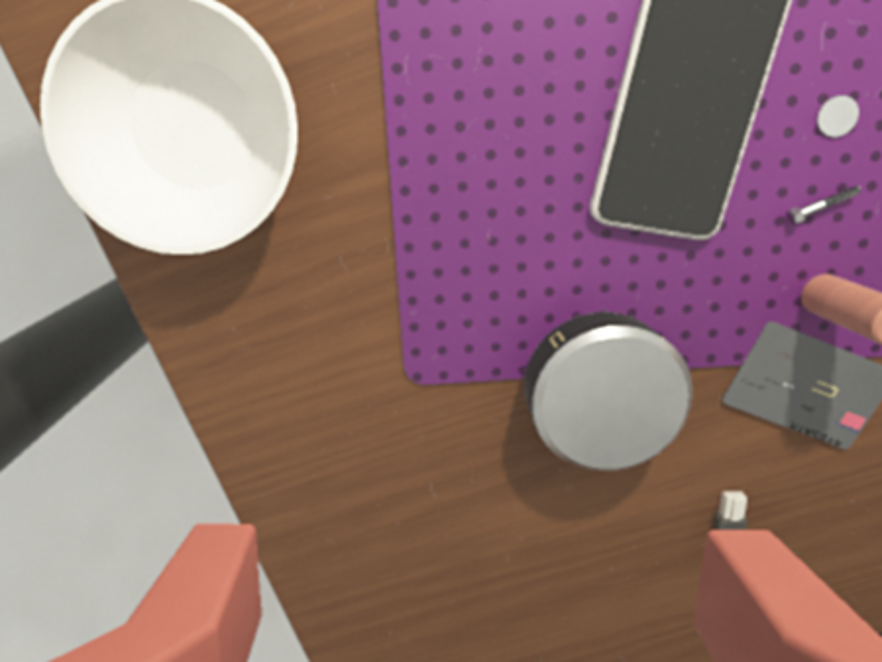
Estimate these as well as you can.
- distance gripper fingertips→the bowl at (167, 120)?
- Approximately 0.304 m.
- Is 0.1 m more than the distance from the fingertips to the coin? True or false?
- false
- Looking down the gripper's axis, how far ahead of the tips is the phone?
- Approx. 0.260 m.
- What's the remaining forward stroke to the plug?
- About 0.264 m.
